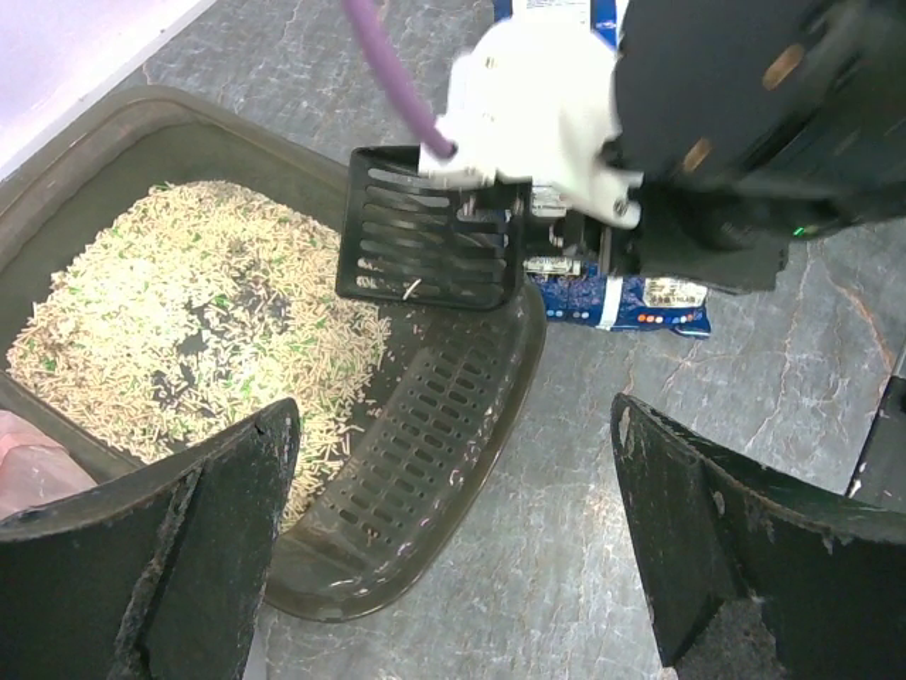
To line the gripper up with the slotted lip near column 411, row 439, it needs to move 1.1 inches to the left.
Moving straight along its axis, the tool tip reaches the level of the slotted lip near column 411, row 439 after 3.4 inches.
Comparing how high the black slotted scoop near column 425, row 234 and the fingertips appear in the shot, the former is higher.
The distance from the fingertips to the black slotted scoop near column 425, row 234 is 8.1 inches.
